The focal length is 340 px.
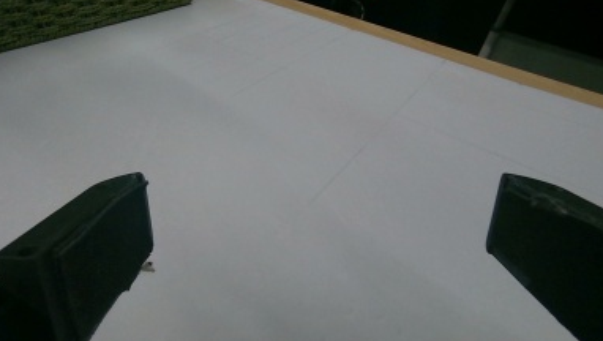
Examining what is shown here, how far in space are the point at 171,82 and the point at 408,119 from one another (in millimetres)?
210

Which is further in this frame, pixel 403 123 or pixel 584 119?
pixel 584 119

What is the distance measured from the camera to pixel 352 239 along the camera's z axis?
0.649 feet

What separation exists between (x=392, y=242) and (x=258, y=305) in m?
0.085

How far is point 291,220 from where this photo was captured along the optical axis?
203 mm

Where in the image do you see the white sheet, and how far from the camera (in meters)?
[286, 127], 0.271 meters

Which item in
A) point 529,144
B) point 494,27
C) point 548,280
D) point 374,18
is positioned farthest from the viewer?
point 374,18

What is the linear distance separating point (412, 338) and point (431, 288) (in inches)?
1.22

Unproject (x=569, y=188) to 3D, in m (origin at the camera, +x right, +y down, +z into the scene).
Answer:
(0.193, 0.013, 0.253)

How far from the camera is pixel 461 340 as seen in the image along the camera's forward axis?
0.527 feet

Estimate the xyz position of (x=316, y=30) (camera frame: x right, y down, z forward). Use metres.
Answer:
(0.018, -0.172, 0.425)

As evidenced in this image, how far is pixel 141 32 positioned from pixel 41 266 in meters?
0.389

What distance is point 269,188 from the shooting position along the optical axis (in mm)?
220

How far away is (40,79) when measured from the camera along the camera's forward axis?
28.6 cm

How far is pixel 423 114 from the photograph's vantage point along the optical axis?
1.002 feet

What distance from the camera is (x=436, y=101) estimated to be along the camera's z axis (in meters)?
0.323

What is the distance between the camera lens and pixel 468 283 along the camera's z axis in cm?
18.4

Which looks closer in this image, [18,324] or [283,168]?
[18,324]
